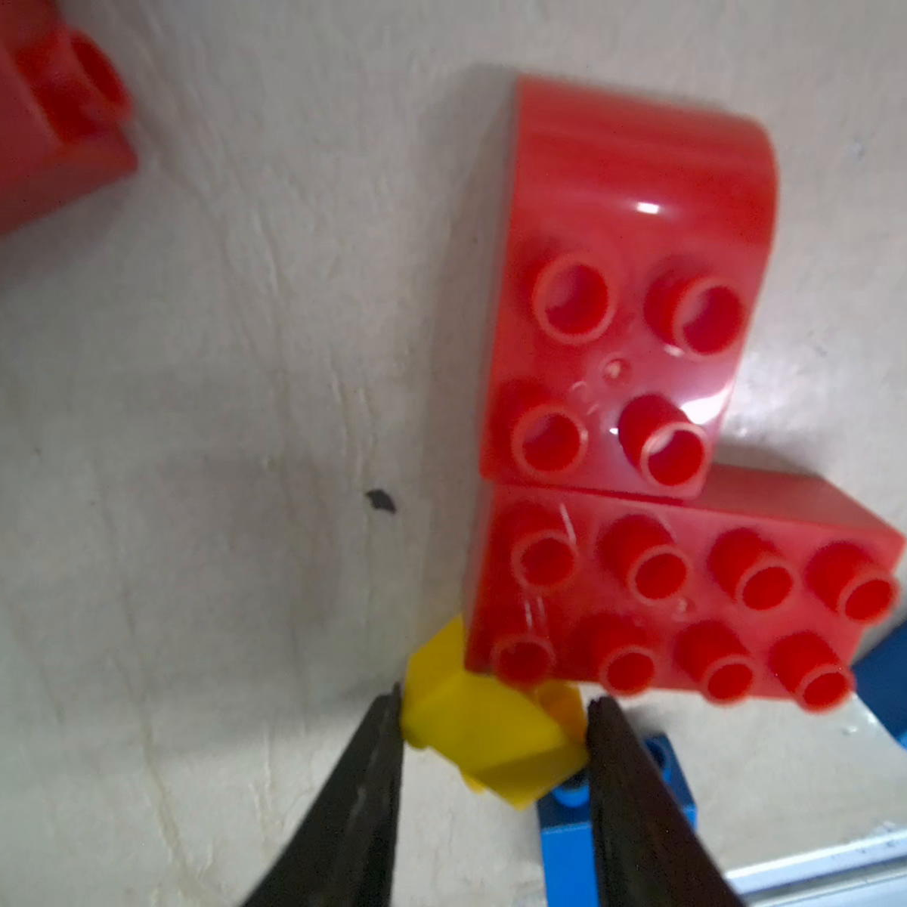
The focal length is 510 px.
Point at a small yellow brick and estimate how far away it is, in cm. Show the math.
Location: (492, 743)
Opposite edges: (408, 667), (576, 771)
Size in pixels = √((576 − 408)² + (771 − 667)²) = 198 px
True size ≈ 3.3 cm
Distance from the camera = focal length × true size / size in pixels = 510 × 3.3 / 198 = 8.5 cm
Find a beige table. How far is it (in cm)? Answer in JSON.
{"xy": [115, 472], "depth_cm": 8.5}
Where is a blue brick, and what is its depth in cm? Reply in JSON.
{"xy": [565, 833], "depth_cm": 9.9}
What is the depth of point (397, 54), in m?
0.068
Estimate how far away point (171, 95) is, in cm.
6.8
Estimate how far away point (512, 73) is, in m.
0.070
